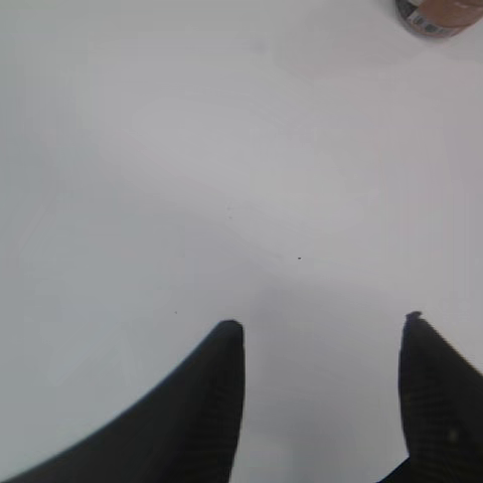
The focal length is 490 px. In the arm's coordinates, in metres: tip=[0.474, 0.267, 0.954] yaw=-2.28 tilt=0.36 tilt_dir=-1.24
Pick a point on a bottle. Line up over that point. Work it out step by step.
Bottle: pixel (442, 19)
Going straight down, the gripper lands at: (262, 261)
Gap right in the image ≈ 0.095 m
Gap up in the image ≈ 0.136 m
Image right, in the arm's axes = (cos(yaw), sin(yaw)) = (cos(-2.28), sin(-2.28)) = (-0.651, -0.759)
Image up, in the arm's axes = (-sin(yaw), cos(yaw)) = (0.759, -0.651)
Move = gap right × image right + gap up × image up = 0.095 × (-0.651, -0.759) + 0.136 × (0.759, -0.651) = (0.041, -0.161) m
Goal = tip + move = (0.474, 0.267) + (0.041, -0.161) = (0.515, 0.106) m
Length of the move = √(0.041² + (-0.161)²) = 0.166 m
Lined up to begin with (within 0.02 m)? 0.166 ≥ 0.02, so no
